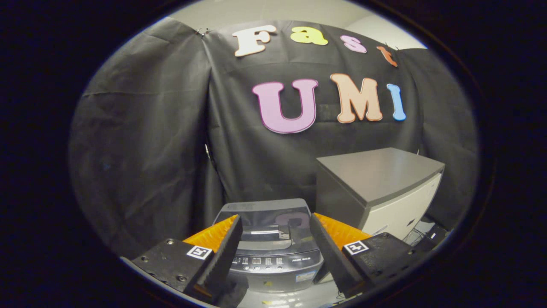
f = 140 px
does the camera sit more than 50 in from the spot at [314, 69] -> No
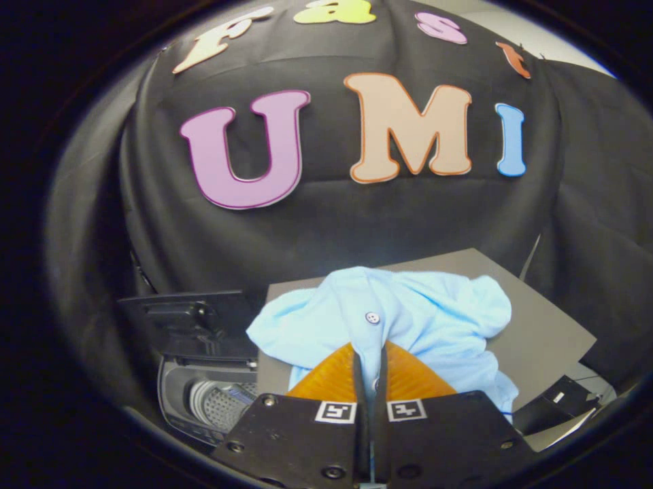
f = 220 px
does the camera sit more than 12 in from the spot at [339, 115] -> Yes
